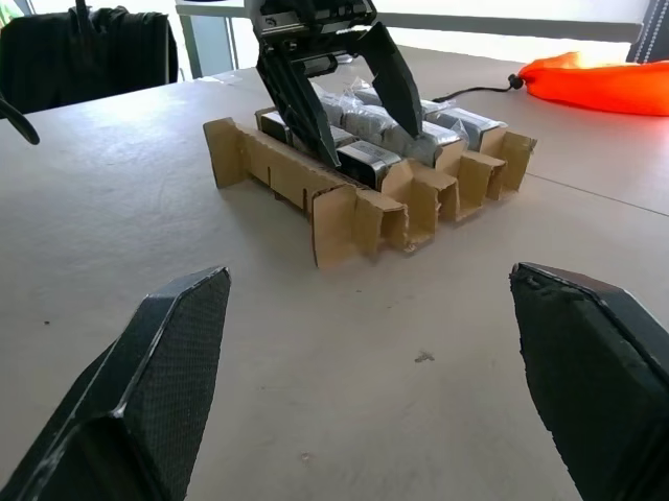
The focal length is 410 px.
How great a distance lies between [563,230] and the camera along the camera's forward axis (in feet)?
0.823

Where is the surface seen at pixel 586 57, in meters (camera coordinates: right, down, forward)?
(0.282, -0.208, 0.454)

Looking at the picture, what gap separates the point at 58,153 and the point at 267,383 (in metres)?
0.356

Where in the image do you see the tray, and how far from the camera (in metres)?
(273, 167), 0.286 metres

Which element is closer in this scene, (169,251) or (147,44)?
(169,251)

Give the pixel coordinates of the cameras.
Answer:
[366,157]

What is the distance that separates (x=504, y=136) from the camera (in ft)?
0.922

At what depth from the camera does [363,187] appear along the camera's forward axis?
235 millimetres

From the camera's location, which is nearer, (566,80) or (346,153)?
(346,153)

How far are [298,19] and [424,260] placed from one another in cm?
15.6

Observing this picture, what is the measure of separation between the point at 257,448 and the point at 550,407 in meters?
0.100

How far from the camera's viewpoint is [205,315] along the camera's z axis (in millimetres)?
85

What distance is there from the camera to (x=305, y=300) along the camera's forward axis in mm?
209

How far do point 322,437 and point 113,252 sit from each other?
17.9 centimetres

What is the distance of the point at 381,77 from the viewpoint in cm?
26.2

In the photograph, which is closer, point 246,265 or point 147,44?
point 246,265

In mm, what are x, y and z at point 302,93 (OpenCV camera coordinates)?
(-16, -87, 234)

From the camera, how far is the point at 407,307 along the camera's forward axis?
0.666ft

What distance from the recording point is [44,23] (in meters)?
0.993
